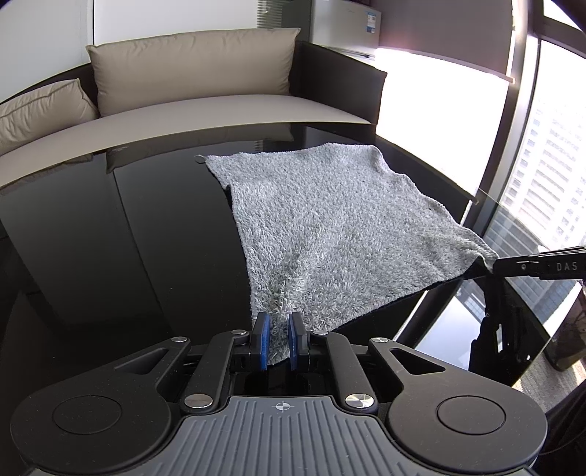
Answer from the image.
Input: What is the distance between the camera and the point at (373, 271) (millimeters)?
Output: 208 mm.
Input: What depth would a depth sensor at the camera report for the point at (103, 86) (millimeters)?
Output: 855 mm.
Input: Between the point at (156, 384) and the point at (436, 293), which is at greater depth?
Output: The point at (436, 293).
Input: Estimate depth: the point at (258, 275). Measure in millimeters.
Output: 196 mm.
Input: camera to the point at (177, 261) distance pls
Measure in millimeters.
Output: 214 mm.
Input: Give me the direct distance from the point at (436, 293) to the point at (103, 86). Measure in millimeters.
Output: 1410 mm.
